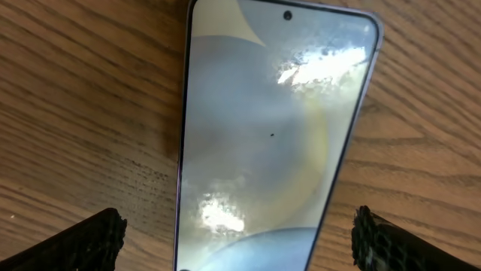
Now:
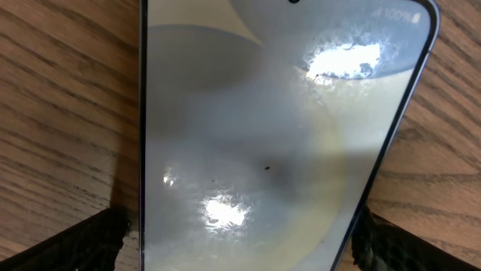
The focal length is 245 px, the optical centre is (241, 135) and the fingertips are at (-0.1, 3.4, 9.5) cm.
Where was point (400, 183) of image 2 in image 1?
[368, 146]
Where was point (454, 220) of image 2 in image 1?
[411, 175]
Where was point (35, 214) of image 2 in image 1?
[93, 182]
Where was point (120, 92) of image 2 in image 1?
[165, 85]
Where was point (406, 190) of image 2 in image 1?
[374, 152]
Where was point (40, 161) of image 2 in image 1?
[102, 139]
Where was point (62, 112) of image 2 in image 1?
[121, 100]
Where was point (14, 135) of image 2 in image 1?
[84, 119]
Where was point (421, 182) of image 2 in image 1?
[383, 145]
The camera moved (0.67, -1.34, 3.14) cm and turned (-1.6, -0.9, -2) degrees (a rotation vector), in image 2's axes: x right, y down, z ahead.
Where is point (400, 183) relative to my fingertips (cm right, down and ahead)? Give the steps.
Match in image 1: (368, 146)
Lens distortion: small
With the camera's turn undone = (368, 146) rotated by (1.6, 0.9, 2) degrees = (372, 144)
Parallax in y = 144 − 183 = -39 px
Pixels from centre = 144 − 135 = 9 px
Depth = (focal length × move down − pixels from centre × move ahead) ÷ parallax = (245 × (-1.34) − 9 × 3.14) ÷ (-39) = (-328.3 − 28.26) ÷ (-39) = -356.56 ÷ (-39) = 9.1 cm
Right of the camera = (x − centre x) × depth ÷ focal length = (400 − 241) × 9.1 ÷ 245 = 5.9 cm
Down from the camera = (y − centre y) × depth ÷ focal length = (183 − 135) × 9.1 ÷ 245 = 1.8 cm
From the fingertips = (right, down, depth) − fingertips = (5.9, 1.8, 9.1) − (-0.1, 3.4, 9.5) = (6.0, -1.6, -0.4) cm
Between the fingers? no
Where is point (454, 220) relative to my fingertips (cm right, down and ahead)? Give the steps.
Match in image 1: (411, 175)
Lens distortion: small
With the camera's turn undone = (411, 175) rotated by (1.6, 0.9, 2) degrees = (415, 174)
Parallax in y = 174 − 220 = -46 px
Pixels from centre = 174 − 135 = 39 px
Depth = (focal length × move down − pixels from centre × move ahead) ÷ parallax = (245 × (-1.34) − 39 × 3.14) ÷ (-46) = (-328.3 − 122.46) ÷ (-46) = -450.76 ÷ (-46) = 9.8 cm
Right of the camera = (x − centre x) × depth ÷ focal length = (454 − 241) × 9.8 ÷ 245 = 8.5 cm
Down from the camera = (y − centre y) × depth ÷ focal length = (220 − 135) × 9.8 ÷ 245 = 3.4 cm
From the fingertips = (right, down, depth) − fingertips = (8.5, 3.4, 9.8) − (-0.1, 3.4, 9.5) = (8.6, 0.0, 0.3) cm
Between the fingers? no
